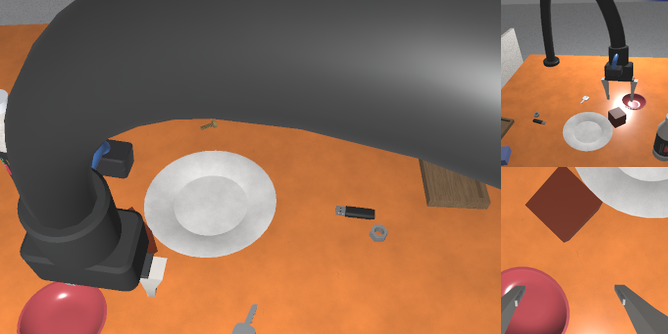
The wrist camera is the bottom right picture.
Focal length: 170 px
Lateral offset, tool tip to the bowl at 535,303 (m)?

left 0.039 meters

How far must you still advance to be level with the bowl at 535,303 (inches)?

roughly 1.3 inches

